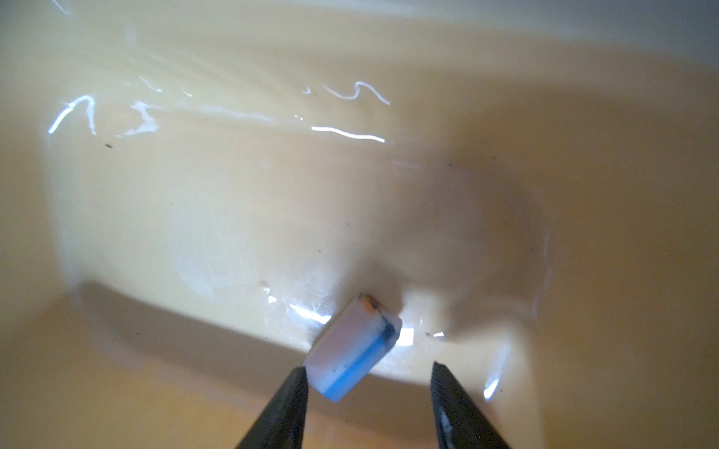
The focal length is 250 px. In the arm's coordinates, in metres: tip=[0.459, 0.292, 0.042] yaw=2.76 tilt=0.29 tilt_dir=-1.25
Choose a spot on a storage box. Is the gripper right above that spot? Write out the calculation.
Storage box: pixel (233, 195)
Spot straight below the gripper: (365, 367)
Offset right in the picture ≈ -0.059 m
Offset up in the picture ≈ 0.060 m
Picture right, in the arm's axes = (cos(yaw), sin(yaw)) = (cos(2.76), sin(2.76)) = (-0.928, 0.372)
Picture up, in the arm's axes = (-sin(yaw), cos(yaw)) = (-0.372, -0.928)
Move = offset right · picture right + offset up · picture up = -0.059 · (-0.928, 0.372) + 0.060 · (-0.372, -0.928) = (0.032, -0.078) m
New position = tip + move = (0.459, 0.292) + (0.032, -0.078) = (0.491, 0.214) m
Length of the move = √(0.032² + (-0.078)²) = 0.084 m
Lined up (within 0.02 m)? 0.084 ≥ 0.02, so no
